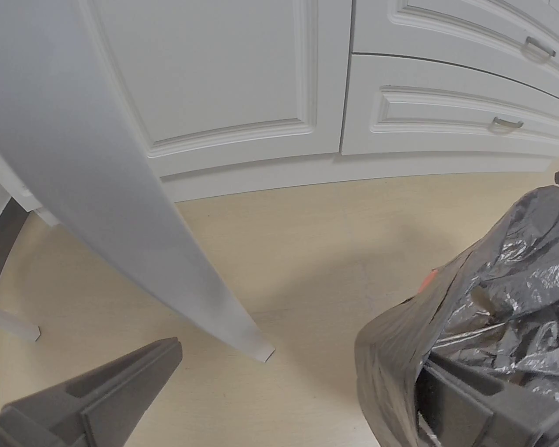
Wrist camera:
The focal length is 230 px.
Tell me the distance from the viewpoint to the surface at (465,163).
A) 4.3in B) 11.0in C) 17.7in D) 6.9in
C
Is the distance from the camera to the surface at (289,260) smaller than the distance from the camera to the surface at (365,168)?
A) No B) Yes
B
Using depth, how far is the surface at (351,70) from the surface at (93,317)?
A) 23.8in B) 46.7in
A
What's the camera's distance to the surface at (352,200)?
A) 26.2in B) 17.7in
B
